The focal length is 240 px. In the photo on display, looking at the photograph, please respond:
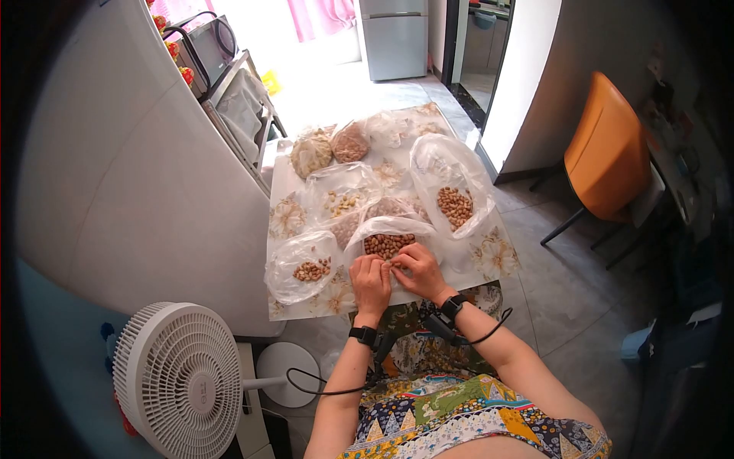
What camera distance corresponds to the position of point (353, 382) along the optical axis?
0.35 meters

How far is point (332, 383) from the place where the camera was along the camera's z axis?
1.152 feet

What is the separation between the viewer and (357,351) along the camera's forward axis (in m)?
0.40

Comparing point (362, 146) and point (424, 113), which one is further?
point (424, 113)

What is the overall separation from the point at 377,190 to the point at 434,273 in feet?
0.77

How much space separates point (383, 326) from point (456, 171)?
45.0 cm

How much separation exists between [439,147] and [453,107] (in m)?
1.20

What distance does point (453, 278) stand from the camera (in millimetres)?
494

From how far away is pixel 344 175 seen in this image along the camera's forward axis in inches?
25.24

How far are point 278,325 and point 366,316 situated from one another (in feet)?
2.16

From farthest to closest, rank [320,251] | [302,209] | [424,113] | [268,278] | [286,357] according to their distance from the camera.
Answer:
[286,357], [424,113], [302,209], [320,251], [268,278]

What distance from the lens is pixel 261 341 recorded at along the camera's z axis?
2.978 ft

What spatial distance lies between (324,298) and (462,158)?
471 millimetres

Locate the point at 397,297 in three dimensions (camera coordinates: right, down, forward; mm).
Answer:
(51, 148, 484)

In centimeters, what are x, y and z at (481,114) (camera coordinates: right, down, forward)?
(82.7, -87.2, 151.8)

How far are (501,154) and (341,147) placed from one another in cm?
105.1

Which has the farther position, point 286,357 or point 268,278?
point 286,357

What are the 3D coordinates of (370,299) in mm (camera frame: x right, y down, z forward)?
(-7, 140, 450)

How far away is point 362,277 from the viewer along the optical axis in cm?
45.6

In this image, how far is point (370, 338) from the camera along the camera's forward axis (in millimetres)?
424

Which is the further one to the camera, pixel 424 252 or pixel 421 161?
pixel 421 161

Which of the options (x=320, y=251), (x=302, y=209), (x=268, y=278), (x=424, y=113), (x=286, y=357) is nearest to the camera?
(x=268, y=278)

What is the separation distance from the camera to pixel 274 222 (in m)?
0.60
